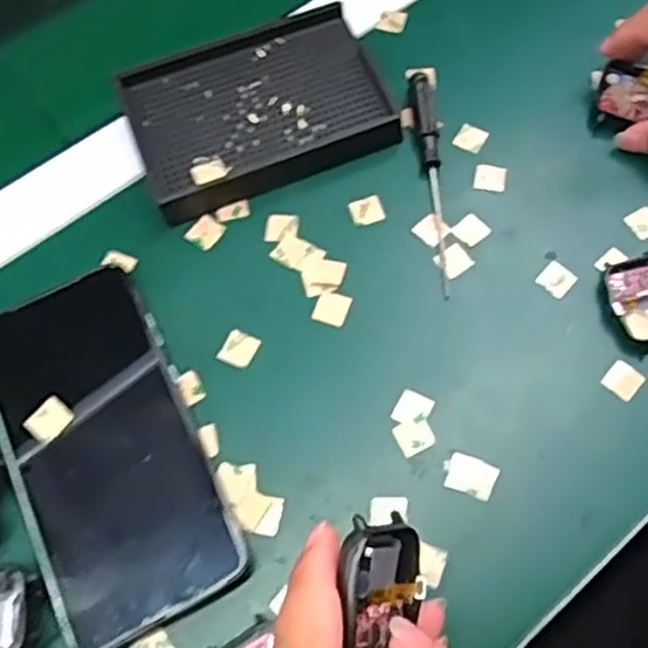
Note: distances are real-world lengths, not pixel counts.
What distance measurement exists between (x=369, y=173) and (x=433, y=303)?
0.083m

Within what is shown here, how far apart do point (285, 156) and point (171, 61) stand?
92 mm

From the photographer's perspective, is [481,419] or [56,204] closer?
[481,419]

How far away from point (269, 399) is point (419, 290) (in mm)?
91

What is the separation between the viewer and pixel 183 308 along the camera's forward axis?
1.285 ft

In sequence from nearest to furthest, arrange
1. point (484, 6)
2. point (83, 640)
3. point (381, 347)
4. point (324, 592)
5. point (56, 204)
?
point (324, 592), point (83, 640), point (381, 347), point (56, 204), point (484, 6)

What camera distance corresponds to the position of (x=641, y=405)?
1.161ft

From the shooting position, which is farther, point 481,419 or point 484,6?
point 484,6

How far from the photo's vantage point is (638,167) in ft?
1.307

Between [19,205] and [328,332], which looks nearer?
[328,332]

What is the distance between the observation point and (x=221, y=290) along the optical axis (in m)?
0.395

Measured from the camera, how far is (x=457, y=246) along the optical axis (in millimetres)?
390

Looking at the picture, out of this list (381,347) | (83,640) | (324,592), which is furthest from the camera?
(381,347)

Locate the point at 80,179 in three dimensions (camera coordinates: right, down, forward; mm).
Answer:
(-129, -79, 418)

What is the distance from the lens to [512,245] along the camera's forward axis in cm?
39.0

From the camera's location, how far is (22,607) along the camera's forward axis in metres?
0.331

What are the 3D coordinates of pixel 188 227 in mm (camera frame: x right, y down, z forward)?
(-70, -52, 410)

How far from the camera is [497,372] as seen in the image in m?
0.367

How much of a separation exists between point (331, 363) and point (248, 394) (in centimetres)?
4.2

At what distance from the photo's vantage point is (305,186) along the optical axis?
0.416 meters

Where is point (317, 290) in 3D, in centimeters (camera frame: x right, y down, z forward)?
(-0.2, -1.8, 38.8)

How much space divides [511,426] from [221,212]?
186 mm

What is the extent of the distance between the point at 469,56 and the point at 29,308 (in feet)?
0.924
